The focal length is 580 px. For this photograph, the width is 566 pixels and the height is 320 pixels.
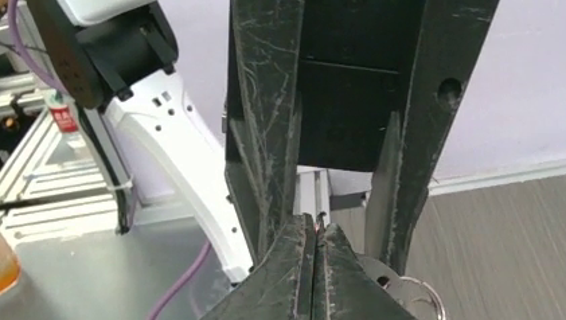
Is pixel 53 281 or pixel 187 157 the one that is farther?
pixel 53 281

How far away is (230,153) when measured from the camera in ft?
0.72

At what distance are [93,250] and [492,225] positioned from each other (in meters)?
0.54

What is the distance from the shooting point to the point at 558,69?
2.482ft

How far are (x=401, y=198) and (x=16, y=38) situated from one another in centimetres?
43.8

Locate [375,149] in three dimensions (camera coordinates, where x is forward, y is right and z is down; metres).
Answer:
(0.216, 0.035, -0.004)

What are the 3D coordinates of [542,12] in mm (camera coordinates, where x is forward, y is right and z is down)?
(712, 329, -186)

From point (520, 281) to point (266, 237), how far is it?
52.7 centimetres

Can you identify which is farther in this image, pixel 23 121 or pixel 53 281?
pixel 23 121

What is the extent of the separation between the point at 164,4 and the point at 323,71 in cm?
56.9

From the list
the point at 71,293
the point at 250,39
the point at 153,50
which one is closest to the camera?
the point at 250,39

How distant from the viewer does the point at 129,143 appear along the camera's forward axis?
831mm

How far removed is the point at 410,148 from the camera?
173 millimetres

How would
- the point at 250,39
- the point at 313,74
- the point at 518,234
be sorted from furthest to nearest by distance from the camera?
1. the point at 518,234
2. the point at 313,74
3. the point at 250,39

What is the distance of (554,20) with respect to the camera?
0.72 m

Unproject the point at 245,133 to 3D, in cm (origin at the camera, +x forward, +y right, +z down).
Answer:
(20.4, -1.2, -0.9)

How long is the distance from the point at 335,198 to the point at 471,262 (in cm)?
22.8

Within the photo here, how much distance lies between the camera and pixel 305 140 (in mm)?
217

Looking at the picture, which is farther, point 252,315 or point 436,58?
point 436,58

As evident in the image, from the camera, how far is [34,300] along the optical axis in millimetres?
769

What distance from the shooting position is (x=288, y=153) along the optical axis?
174 millimetres

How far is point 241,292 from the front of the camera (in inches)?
3.87

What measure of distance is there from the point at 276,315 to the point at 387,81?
0.12 meters
